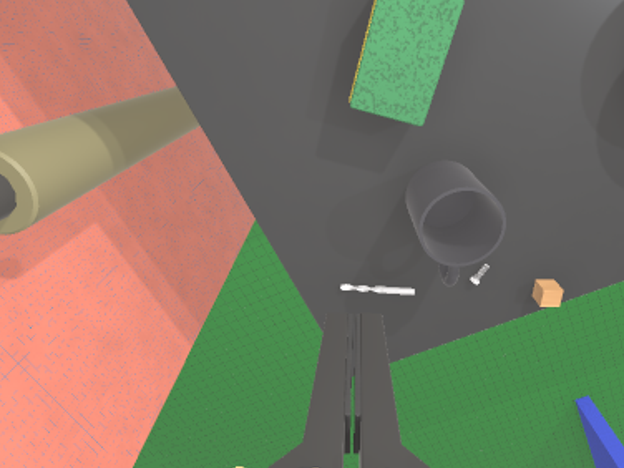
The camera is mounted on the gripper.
Measured from the camera, the cube located at (546, 292) is 41 cm away.
In the real scene, the mug located at (453, 218) and the sponge located at (404, 50) are separated by 17 cm, point to point.
The actual distance between the cube located at (546, 292) and the spot at pixel (477, 397) is close to 155 cm.
Seen from the camera, the mug located at (453, 218) lies at a depth of 40 cm.
Comparing the spot at pixel (445, 216) with the sponge located at (404, 50), the object at greater depth is the spot at pixel (445, 216).
Between the spot at pixel (151, 77) and the spot at pixel (463, 394), the one closer to the camera is the spot at pixel (151, 77).
The estimated depth of the spot at pixel (516, 362) from the camera is 165 cm.
